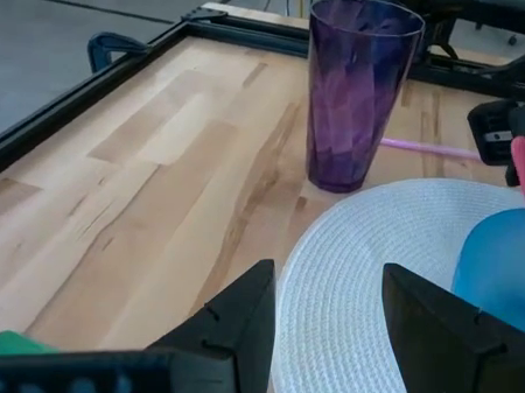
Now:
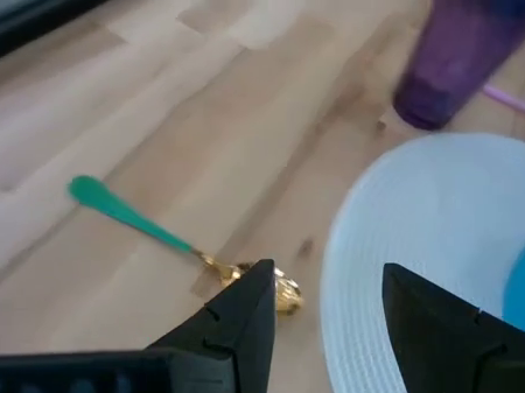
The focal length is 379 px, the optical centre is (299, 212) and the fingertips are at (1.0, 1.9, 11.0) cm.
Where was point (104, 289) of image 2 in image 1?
out of view
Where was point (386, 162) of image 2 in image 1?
[314, 231]
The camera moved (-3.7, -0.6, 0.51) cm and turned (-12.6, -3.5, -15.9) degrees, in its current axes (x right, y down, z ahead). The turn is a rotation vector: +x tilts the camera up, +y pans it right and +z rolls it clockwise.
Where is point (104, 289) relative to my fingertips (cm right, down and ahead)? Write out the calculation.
In image 1: out of view, so can't triangulate
Depth by eye ≈ 22.3 cm
Right of the camera = (x − centre x) × depth / focal length = (104 − 299) × 22.3 / 379 = -11.5 cm
Down from the camera = (y − centre y) × depth / focal length = (289 − 212) × 22.3 / 379 = 4.5 cm
Offset = (right, down, depth) − fingertips = (-11.5, 4.5, 22.3) − (1.0, 1.9, 11.0) = (-12.5, 2.6, 11.3) cm
Between the fingers? no
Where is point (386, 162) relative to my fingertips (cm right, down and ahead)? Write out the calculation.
In image 1: (314, 231)
Lens distortion: small
With the camera's turn undone = (314, 231) rotated by (12.6, 3.5, 15.9) degrees = (343, 155)
Disparity in x = 343 − 386 = -43 px
Pixels from centre = 343 − 299 = 44 px
Depth = (focal length × move right − pixels from centre × move ahead) / disparity = (379 × (-3.7) − 44 × 0.51) / (-43) = (-1402.3 − 22.44) / (-43) = -1424.74 / (-43) = 33.1 cm
Right of the camera = (x − centre x) × depth / focal length = (386 − 299) × 33.1 / 379 = 7.6 cm
Down from the camera = (y − centre y) × depth / focal length = (162 − 212) × 33.1 / 379 = -4.4 cm
Offset = (right, down, depth) − fingertips = (7.6, -4.4, 33.1) − (1.0, 1.9, 11.0) = (6.6, -6.3, 22.1) cm
Between the fingers? no
